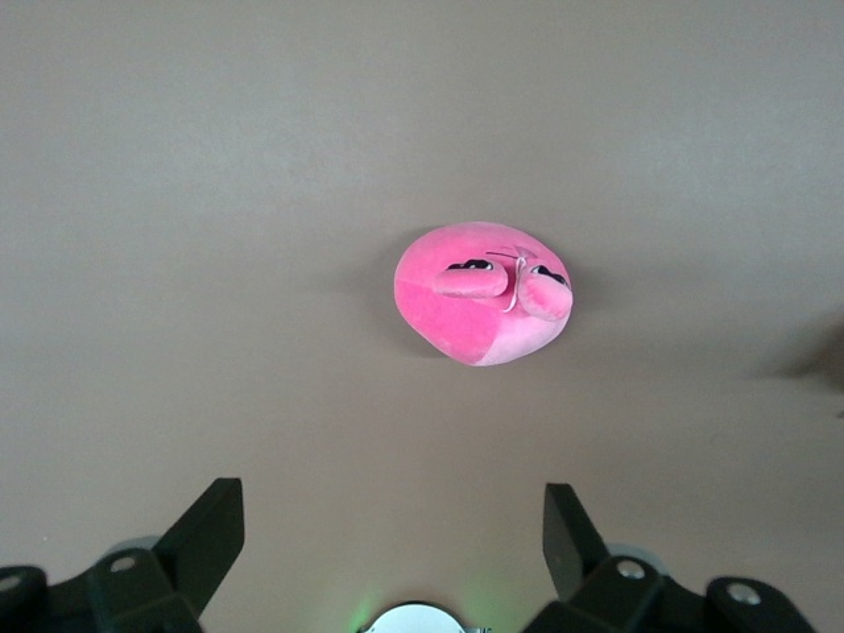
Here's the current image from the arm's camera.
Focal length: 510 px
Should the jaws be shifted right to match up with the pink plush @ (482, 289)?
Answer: Yep.
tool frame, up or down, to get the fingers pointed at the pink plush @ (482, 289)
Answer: up
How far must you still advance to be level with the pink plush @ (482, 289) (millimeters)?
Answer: 268
